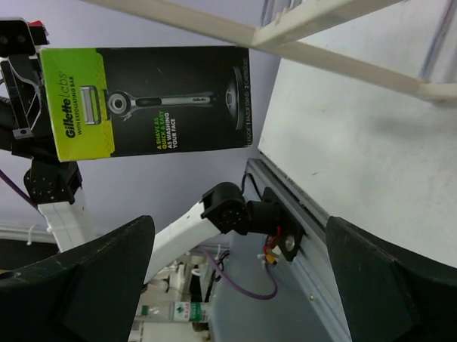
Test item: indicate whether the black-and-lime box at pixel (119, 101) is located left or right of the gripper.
left

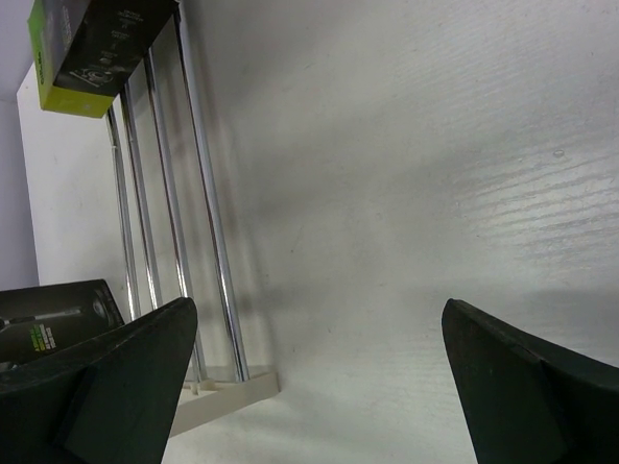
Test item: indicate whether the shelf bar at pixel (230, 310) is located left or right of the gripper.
left

